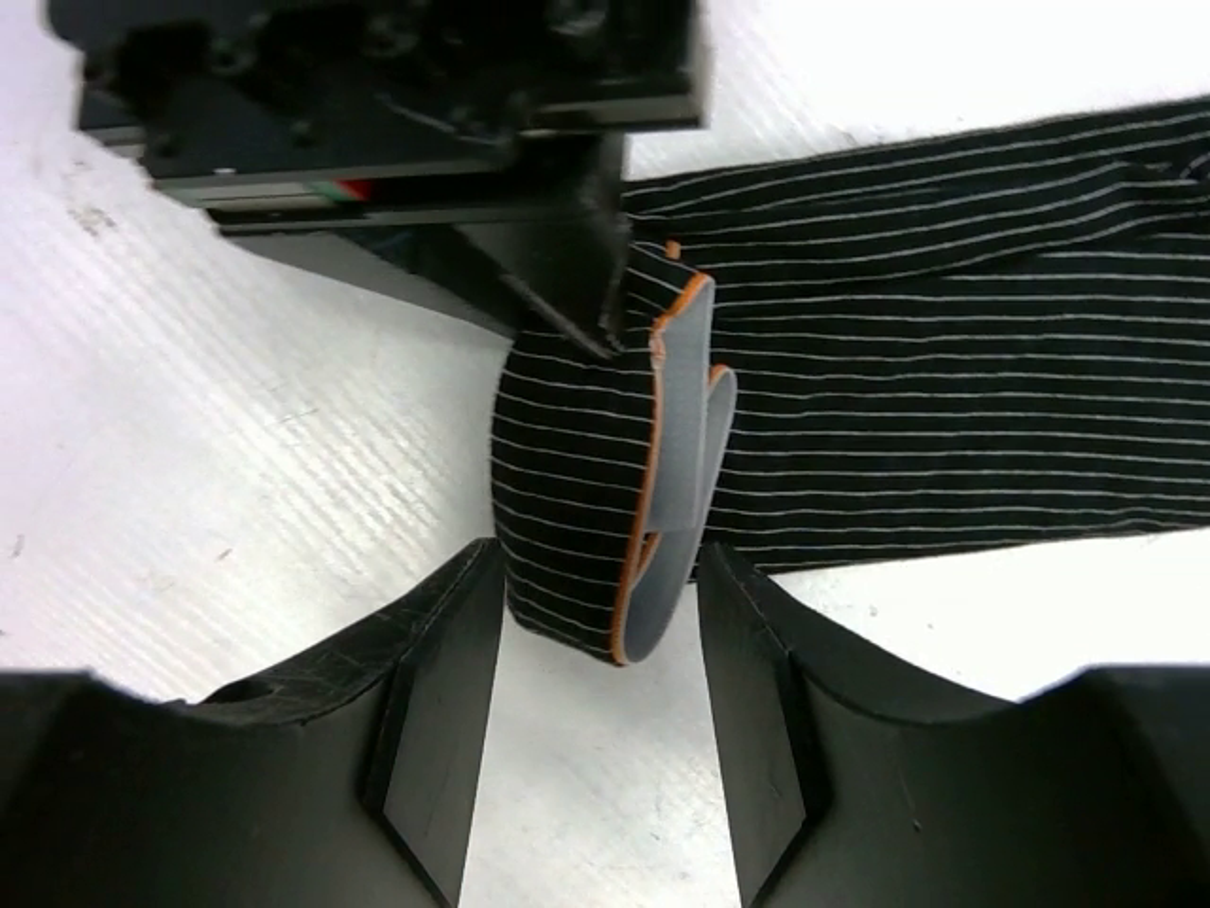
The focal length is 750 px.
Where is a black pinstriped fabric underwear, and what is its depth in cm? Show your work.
Position in the image: (921, 349)
Edges: (829, 156), (888, 559)
Size in pixels = sqrt((888 - 829)**2 + (559 - 156)**2) = 407 px
Actual size ~ 10.5 cm
Depth = focal length * actual size / size in pixels = 750 * 10.5 / 407 = 19.3 cm
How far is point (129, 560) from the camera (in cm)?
18.3
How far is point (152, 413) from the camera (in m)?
0.178
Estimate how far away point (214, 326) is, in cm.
17.7
